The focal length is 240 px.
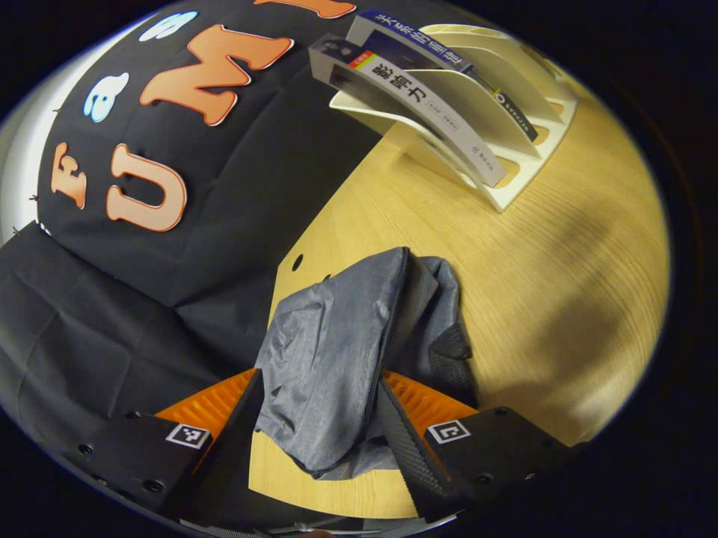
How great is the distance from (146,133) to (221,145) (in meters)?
0.255

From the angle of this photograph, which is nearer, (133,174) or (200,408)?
(200,408)

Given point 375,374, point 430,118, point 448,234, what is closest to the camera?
point 375,374

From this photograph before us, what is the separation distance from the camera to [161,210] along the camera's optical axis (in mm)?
558

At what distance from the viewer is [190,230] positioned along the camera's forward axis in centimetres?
64.6

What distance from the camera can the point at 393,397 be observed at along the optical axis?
10.7cm

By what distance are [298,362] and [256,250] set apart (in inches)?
22.19

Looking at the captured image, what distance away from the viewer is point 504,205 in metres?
0.206

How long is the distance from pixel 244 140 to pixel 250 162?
0.075m

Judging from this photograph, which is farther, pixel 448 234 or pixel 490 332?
pixel 448 234

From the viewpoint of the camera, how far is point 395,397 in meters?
0.108

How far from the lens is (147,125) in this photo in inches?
13.57

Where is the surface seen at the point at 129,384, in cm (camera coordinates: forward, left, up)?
(48.8, 85.5, -52.7)

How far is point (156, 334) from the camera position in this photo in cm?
70.4

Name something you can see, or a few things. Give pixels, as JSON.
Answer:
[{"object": "grey schoolbag", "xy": [348, 351]}, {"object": "cream bookshelf", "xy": [499, 116]}, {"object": "wooden table", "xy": [550, 284]}]

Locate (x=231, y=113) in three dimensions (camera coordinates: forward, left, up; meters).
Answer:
(0.431, 0.299, 0.469)

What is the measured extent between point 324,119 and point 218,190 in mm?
382

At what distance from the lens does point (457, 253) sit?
9.80 inches
